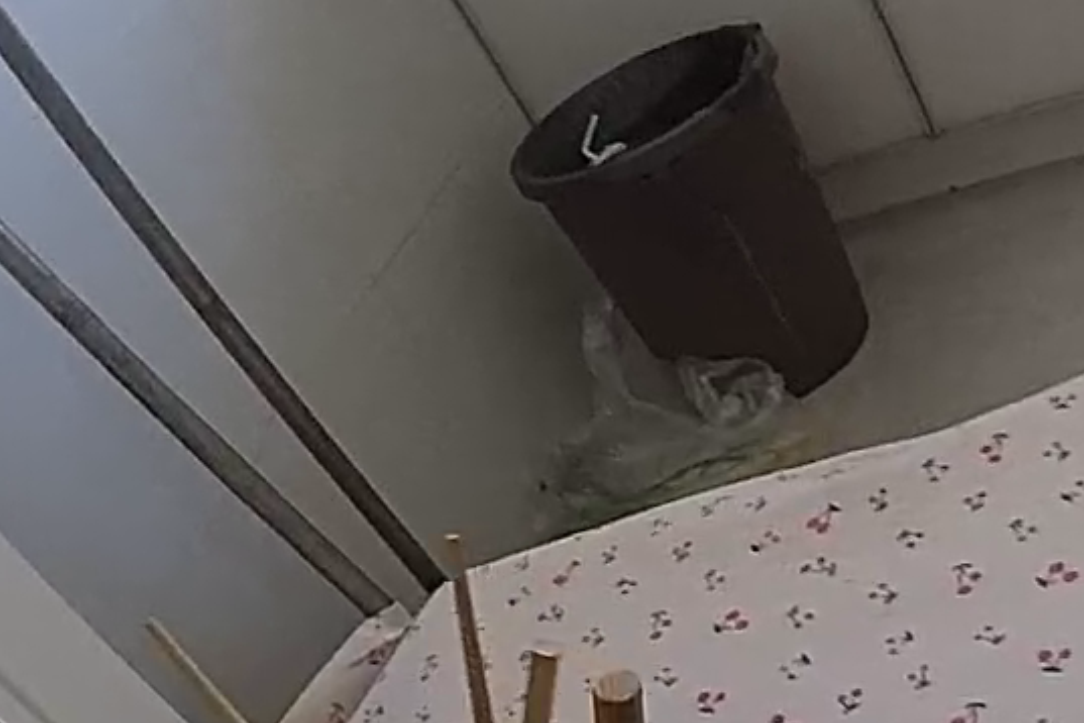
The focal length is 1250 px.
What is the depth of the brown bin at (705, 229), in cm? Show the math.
Real size ≈ 21.2 cm
Opposite edges: (591, 270), (817, 188)
Size in pixels = √((817 − 591)² + (270 − 188)²) = 240 px
Distance from the camera = focal length × real size ÷ size in pixels = 1250 × 21.2 ÷ 240 = 110.4 cm
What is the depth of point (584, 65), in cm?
124.0
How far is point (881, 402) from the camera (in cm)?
108.3
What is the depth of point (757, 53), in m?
1.022
